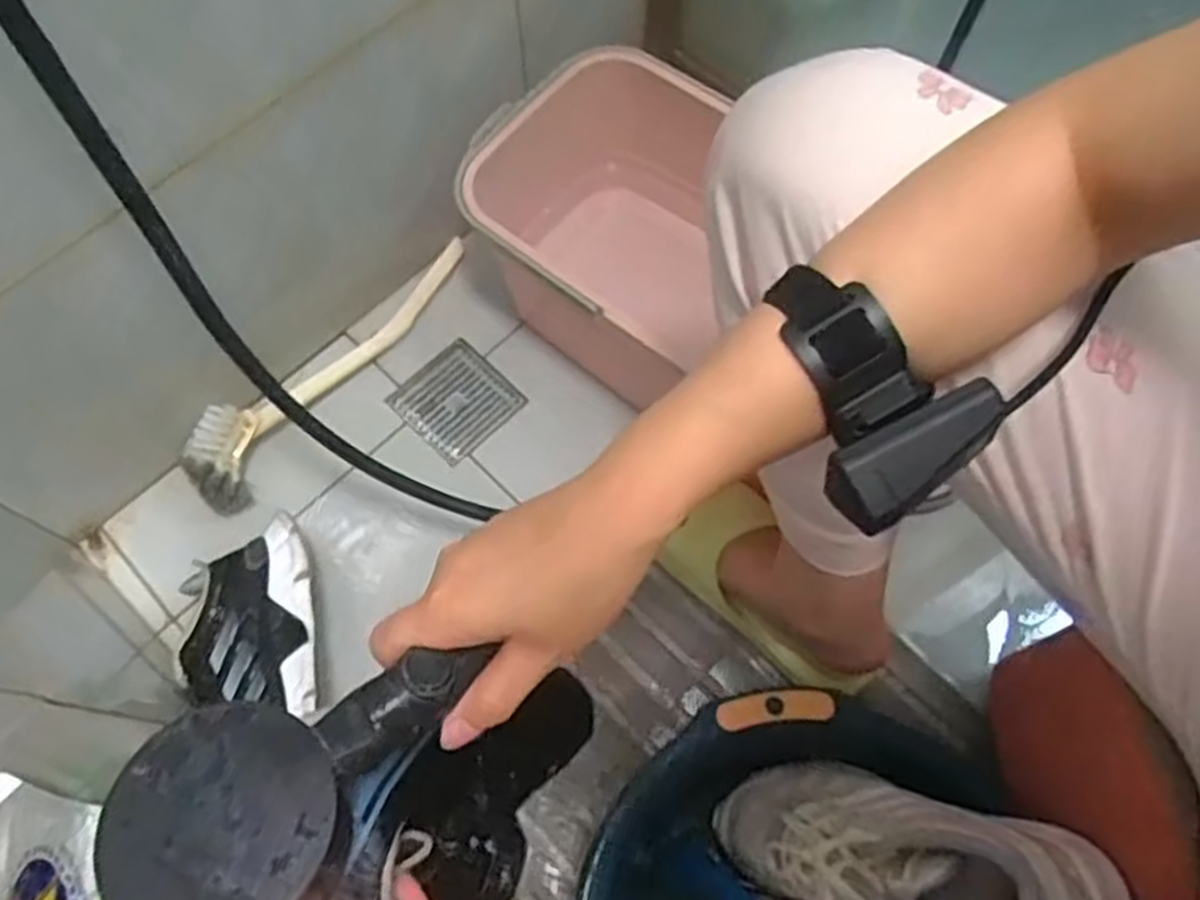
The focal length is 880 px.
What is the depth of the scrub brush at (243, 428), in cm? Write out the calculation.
Edges: (458, 236), (205, 500)
Real size across the line of sight ≈ 36.6 cm
Apparent size = √((458 - 205)² + (500 - 236)²) = 366 px
Depth = focal length · real size / apparent size = 880 · 36.6 / 366 = 88.0 cm
